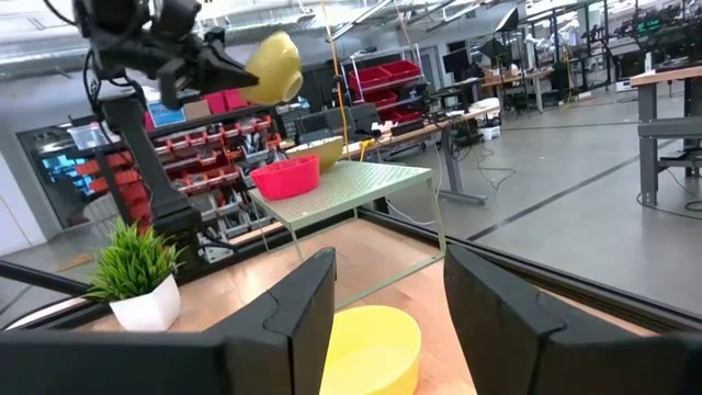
**Question:** How distant is the yellow bowl at (371, 367) from the gripper fingertips? Measure in mm. Return JSON.
**Answer:** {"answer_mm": 283}

